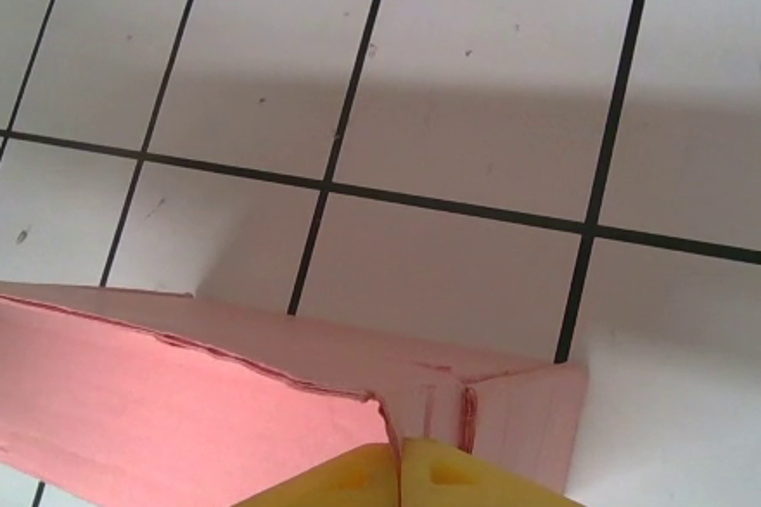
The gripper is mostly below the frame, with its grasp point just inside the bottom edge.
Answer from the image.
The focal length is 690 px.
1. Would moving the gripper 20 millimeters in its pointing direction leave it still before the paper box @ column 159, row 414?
Yep
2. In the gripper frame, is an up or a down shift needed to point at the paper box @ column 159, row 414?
Shift down.
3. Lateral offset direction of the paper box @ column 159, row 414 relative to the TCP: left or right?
Left, I think.
